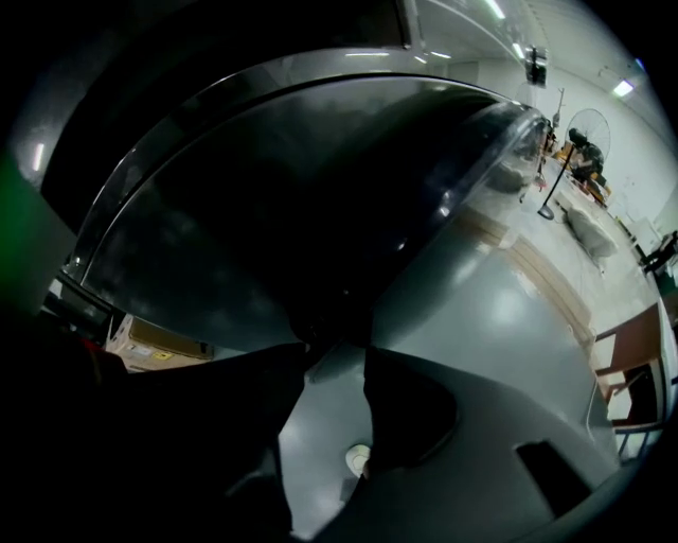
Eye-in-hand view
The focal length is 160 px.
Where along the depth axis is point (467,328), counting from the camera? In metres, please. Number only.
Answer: 0.481
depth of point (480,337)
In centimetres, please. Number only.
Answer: 46.7
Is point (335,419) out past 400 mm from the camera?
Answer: yes
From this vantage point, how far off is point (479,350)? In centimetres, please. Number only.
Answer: 45.9
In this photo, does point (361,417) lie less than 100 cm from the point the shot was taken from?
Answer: yes
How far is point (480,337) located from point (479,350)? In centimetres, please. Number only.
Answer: 5.1
